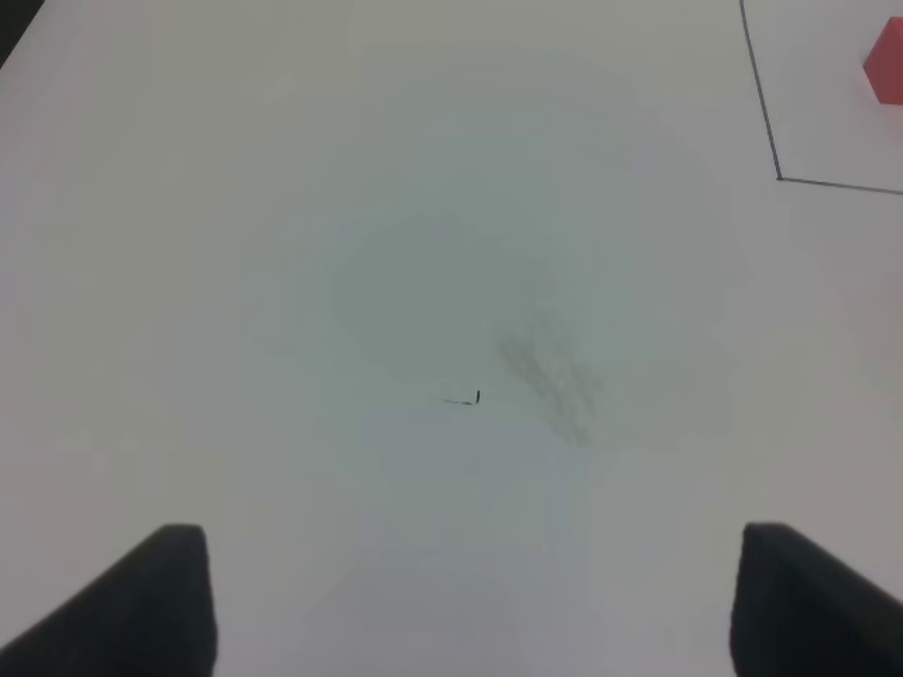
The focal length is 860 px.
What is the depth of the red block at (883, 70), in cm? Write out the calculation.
Physical size ~ 5.3 cm
Endpoints: (883, 30), (883, 103)
Apparent size = 103 - 30 = 73 px
Depth = focal length * physical size / apparent size = 860 * 5.3 / 73 = 62.4 cm
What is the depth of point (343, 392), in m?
0.413
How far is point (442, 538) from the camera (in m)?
0.369
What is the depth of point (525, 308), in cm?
45.7
